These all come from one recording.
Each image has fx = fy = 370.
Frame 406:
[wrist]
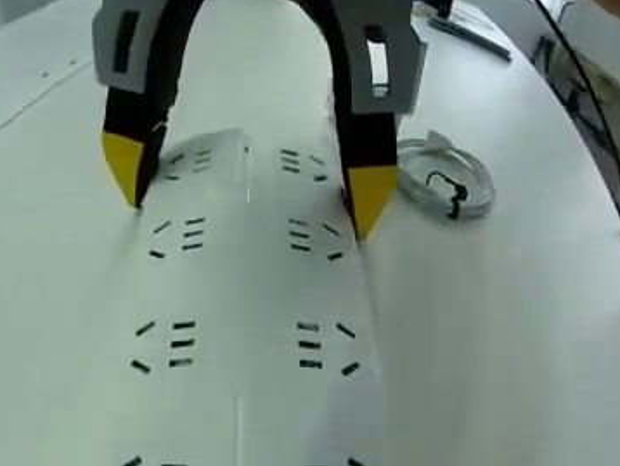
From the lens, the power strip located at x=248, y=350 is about 0.102 m away.
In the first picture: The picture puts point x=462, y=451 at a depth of 0.122 m.
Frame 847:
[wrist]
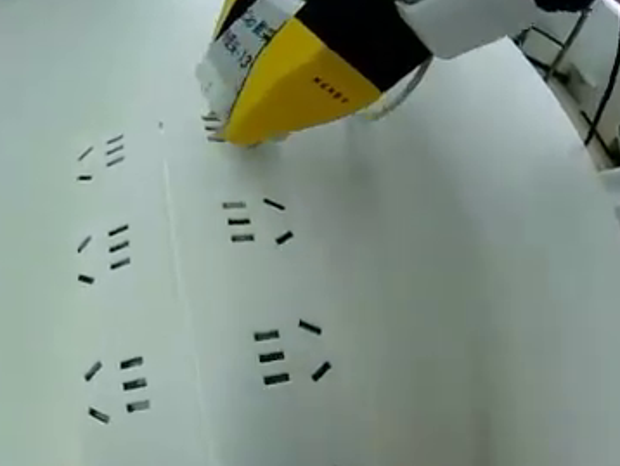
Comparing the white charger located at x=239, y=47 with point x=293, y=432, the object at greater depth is the white charger located at x=239, y=47.
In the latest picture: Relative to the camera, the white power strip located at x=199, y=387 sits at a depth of 0.085 m.
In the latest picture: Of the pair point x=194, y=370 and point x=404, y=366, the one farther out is point x=404, y=366.
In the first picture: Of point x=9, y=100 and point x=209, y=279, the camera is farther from point x=9, y=100.
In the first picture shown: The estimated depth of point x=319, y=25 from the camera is 0.116 m.
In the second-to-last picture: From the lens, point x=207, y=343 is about 0.102 m away.
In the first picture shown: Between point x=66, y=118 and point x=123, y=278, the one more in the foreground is point x=123, y=278.
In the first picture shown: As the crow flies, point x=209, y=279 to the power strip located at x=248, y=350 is 0.028 m.
